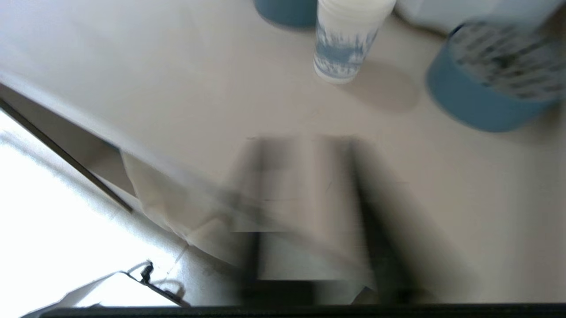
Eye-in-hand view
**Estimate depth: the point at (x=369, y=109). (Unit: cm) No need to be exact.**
33 centimetres

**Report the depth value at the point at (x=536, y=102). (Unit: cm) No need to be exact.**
28 centimetres

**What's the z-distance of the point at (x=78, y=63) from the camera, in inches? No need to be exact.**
14 inches

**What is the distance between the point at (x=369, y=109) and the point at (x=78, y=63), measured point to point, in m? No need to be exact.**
0.35 metres

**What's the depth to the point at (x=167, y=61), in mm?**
353 millimetres

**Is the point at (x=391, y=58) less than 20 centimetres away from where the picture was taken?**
no

